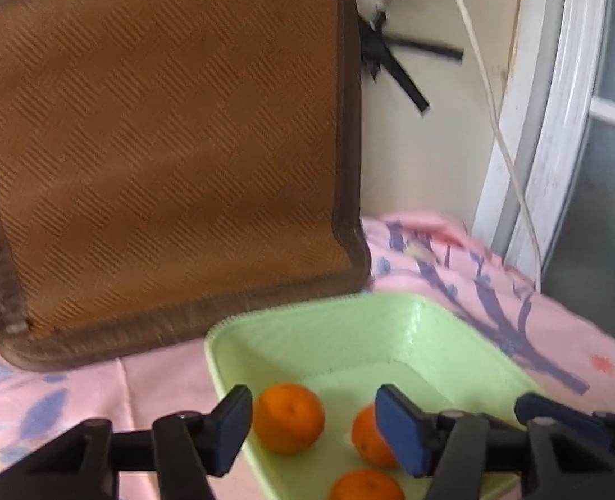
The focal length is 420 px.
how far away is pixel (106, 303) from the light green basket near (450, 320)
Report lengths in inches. They're about 11.3 in apart.
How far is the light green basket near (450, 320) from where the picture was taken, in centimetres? About 28.3 cm from the camera.
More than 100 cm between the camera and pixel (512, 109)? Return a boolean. false
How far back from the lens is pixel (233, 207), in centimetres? 38.9 cm from the camera.
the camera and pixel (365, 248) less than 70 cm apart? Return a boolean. true
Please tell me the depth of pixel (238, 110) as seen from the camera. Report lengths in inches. I'd estimate 14.0 in.
